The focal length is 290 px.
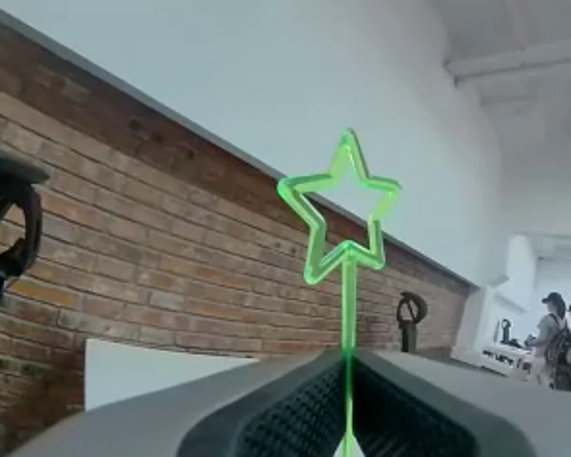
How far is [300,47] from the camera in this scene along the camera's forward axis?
0.983 meters

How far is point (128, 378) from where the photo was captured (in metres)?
0.687

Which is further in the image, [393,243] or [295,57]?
[393,243]

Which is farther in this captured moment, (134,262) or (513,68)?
(513,68)

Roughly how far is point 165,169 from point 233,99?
0.999 feet

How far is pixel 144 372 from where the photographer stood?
2.466 feet

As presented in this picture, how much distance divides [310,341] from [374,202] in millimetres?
735

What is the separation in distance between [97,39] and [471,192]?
8.502 ft

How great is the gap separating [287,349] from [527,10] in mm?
2670

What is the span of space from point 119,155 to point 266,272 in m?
0.670

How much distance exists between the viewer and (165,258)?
3.085ft

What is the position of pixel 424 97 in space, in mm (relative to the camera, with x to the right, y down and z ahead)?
(846, -814, 1564)

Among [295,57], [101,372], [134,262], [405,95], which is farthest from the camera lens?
[405,95]

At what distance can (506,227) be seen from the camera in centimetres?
259.9

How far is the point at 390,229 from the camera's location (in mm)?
1440

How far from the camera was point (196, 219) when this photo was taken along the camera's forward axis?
990mm

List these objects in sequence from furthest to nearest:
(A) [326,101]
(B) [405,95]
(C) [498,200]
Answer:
1. (C) [498,200]
2. (B) [405,95]
3. (A) [326,101]

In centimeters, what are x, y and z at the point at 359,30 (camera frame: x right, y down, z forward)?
(31.5, -93.0, 115.8)

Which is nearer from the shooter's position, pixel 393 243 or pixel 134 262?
pixel 134 262

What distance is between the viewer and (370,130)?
49.95 inches

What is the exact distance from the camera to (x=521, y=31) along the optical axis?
1466mm

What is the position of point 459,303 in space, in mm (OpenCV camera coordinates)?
(1746, 802, 2628)

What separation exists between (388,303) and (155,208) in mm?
1454
